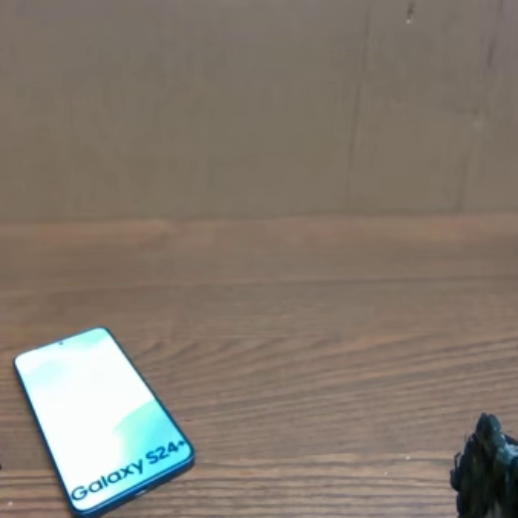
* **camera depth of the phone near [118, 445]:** 30.0cm
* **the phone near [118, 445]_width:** 7.3cm
